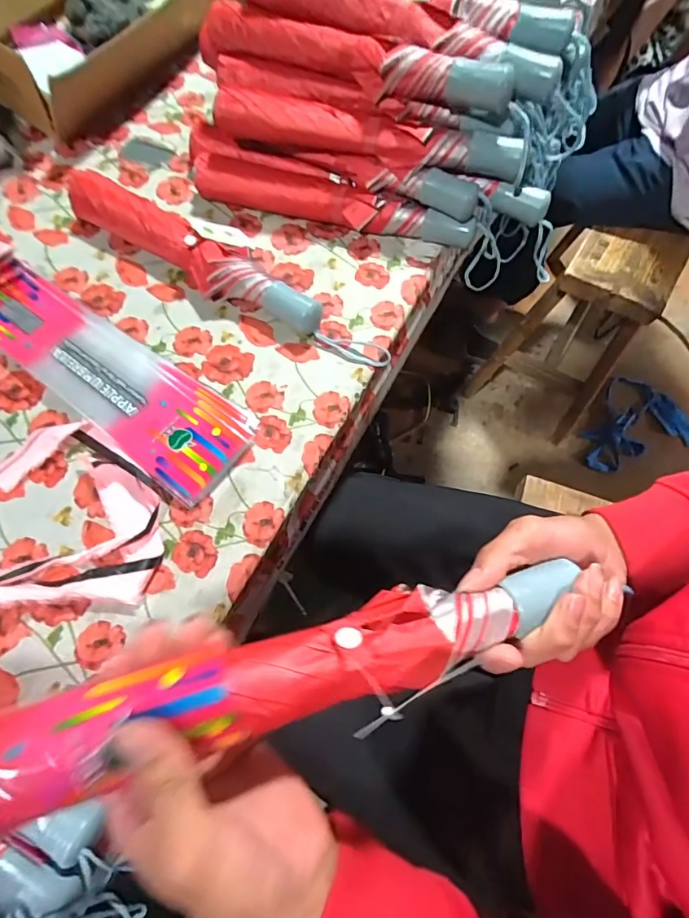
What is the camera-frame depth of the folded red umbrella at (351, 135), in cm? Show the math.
Edge pixels: (214, 110), (522, 165)
True span parallel to the image plane ≈ 33.8 cm
Span in pixels = √((522 - 214)² + (165 - 110)²) = 313 px
Focal length ≈ 460 px
Depth = focal length × true span / span in pixels = 460 × 33.8 / 313 = 49.7 cm
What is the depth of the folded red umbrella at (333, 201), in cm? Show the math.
Edge pixels: (194, 173), (472, 240)
True span parallel to the image plane ≈ 34.3 cm
Span in pixels = √((472 - 194)² + (240 - 173)²) = 286 px
Depth = focal length × true span / span in pixels = 460 × 34.3 / 286 = 55.2 cm
